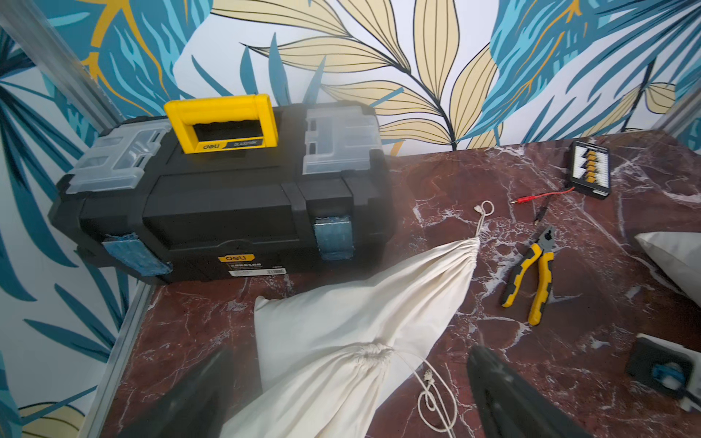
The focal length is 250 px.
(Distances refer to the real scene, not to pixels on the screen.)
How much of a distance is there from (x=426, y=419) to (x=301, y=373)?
178 millimetres

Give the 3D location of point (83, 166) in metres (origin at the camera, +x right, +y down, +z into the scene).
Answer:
(-0.329, -0.060, 0.302)

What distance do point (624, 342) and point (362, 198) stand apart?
1.342ft

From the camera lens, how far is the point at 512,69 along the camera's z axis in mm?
470

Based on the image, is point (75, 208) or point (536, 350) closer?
point (75, 208)

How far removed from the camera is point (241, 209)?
0.907 ft

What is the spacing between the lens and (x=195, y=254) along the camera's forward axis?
1.050 feet

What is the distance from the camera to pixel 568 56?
46.7 centimetres

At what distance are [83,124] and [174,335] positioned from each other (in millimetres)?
348

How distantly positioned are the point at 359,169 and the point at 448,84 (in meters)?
0.323

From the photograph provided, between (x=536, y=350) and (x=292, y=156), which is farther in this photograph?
(x=536, y=350)

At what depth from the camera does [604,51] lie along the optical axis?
470 millimetres

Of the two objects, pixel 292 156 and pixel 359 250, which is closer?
pixel 292 156

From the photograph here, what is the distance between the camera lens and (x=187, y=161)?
0.303 meters

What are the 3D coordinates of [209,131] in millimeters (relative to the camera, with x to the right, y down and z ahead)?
(-192, -110, 335)

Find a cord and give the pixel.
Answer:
(432, 401)

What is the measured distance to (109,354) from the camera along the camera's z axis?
0.392 m

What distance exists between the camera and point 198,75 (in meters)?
0.403
